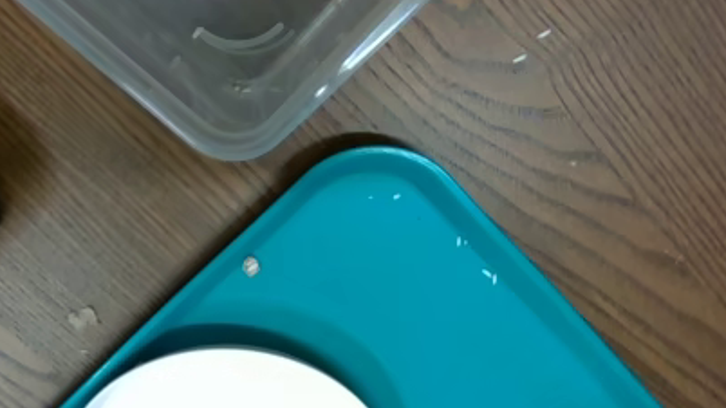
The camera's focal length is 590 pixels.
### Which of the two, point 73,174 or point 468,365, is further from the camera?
The more distant is point 468,365.

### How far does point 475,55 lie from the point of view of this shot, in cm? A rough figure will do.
Roughly 29 cm from the viewpoint.

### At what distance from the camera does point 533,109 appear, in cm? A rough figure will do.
About 30 cm.

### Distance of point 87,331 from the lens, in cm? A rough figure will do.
That's 29 cm.

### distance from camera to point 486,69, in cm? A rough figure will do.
Depth: 29 cm.

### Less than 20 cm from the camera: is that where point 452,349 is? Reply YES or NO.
NO

